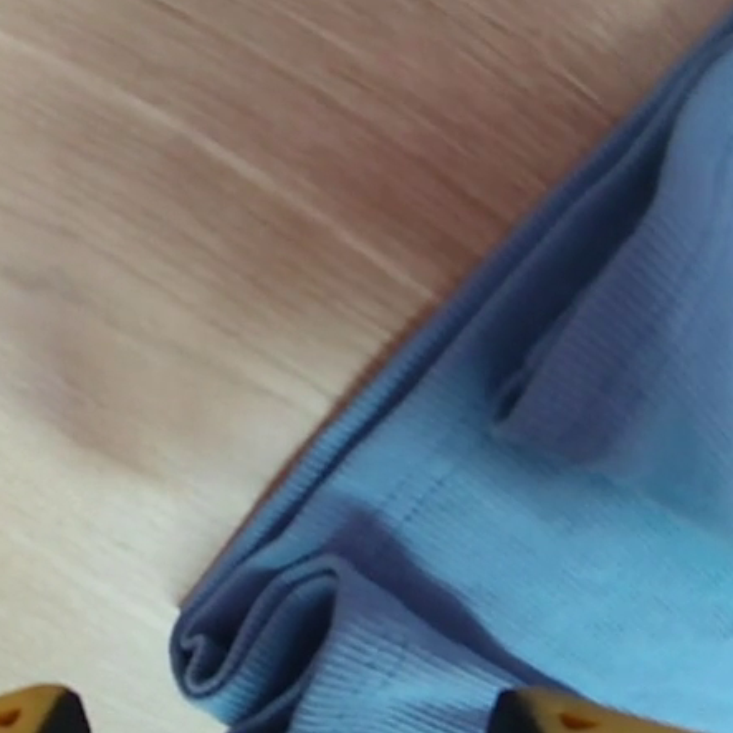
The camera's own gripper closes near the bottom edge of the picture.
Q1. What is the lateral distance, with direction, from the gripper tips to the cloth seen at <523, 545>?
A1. Approximately 0.043 metres right.

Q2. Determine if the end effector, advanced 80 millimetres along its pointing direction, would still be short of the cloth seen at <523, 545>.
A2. No

